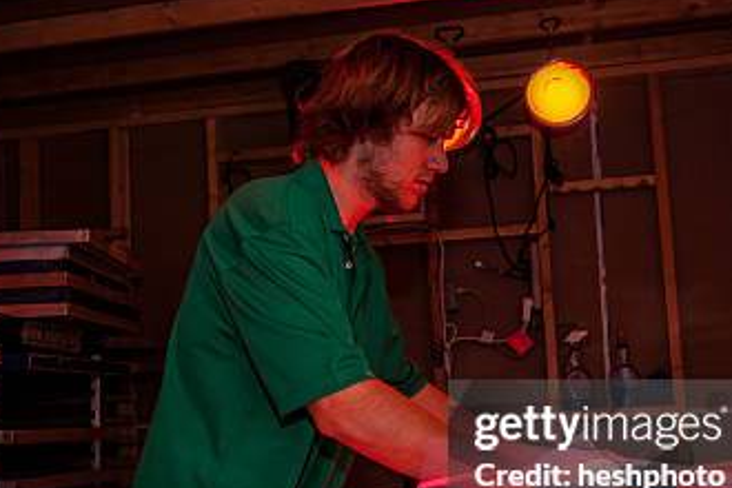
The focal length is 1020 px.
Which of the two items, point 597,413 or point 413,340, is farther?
point 413,340

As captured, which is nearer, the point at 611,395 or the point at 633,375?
the point at 611,395

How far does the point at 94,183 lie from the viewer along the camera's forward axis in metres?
5.80

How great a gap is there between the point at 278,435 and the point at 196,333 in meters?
0.19

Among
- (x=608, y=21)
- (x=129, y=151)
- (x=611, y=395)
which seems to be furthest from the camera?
(x=129, y=151)

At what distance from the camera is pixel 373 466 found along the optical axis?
5.21 meters

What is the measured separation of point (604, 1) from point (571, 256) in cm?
130

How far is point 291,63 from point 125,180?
138 centimetres

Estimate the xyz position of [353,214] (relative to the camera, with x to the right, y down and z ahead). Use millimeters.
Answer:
(-22, -52, 1779)

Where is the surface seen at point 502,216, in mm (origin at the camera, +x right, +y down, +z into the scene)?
(710, -142, 5355)

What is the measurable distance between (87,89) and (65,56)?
8.1 inches

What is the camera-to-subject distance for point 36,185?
5.83m

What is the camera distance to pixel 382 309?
1915mm

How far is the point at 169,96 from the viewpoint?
5.62 metres

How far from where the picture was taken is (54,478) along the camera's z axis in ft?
12.7

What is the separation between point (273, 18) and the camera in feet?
14.4

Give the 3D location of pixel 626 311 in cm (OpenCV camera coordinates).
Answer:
(132, 35, 521)

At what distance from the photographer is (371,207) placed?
1.80m

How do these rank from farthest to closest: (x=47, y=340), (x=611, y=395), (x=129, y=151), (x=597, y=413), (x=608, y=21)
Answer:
(x=129, y=151), (x=608, y=21), (x=47, y=340), (x=611, y=395), (x=597, y=413)

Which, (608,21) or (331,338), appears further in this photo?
(608,21)

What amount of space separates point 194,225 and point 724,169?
279 cm

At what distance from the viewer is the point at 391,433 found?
3.70ft

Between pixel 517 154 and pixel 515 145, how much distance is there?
0.17ft
